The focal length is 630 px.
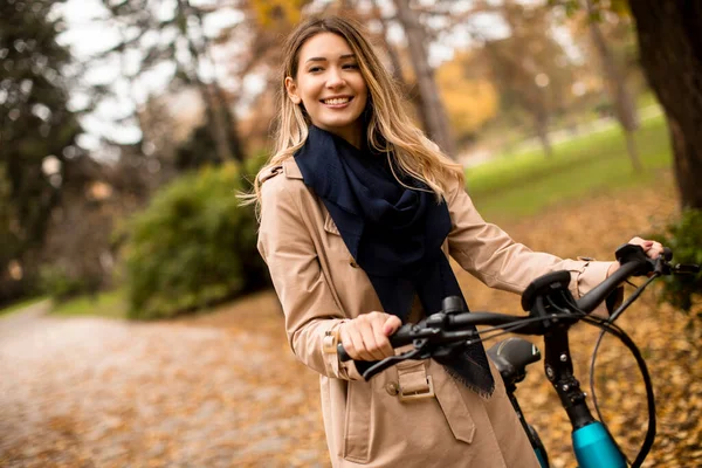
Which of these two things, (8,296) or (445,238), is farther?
(8,296)

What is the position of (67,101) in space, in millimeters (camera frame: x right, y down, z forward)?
(-9282, -4344, 20594)

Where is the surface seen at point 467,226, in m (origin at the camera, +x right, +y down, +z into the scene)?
(0.41, -0.03, 2.22)

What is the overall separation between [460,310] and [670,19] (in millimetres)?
5887

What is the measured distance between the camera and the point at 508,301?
9.10 meters

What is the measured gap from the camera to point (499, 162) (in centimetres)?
4884

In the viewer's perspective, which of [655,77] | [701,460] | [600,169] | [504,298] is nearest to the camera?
[701,460]

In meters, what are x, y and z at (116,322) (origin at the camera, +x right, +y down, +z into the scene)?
(-6.43, 2.42, 17.27)

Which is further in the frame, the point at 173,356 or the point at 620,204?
the point at 620,204

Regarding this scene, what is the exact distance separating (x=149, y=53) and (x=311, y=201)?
14.9m

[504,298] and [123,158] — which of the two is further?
[123,158]

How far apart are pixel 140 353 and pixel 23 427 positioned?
4.07 metres

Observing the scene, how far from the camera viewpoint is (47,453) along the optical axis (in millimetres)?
5879

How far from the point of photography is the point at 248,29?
702 inches

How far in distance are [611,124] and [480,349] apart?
60792 millimetres

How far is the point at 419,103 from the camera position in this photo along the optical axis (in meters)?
19.2

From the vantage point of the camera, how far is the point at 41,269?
3747 cm

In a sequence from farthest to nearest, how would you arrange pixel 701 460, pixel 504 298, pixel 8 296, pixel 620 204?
pixel 8 296, pixel 620 204, pixel 504 298, pixel 701 460

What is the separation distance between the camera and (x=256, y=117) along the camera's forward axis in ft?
67.7

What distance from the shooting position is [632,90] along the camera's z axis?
49.1 m

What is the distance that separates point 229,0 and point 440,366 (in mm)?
15987

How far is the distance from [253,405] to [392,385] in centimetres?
548

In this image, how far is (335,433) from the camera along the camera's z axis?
2016 millimetres
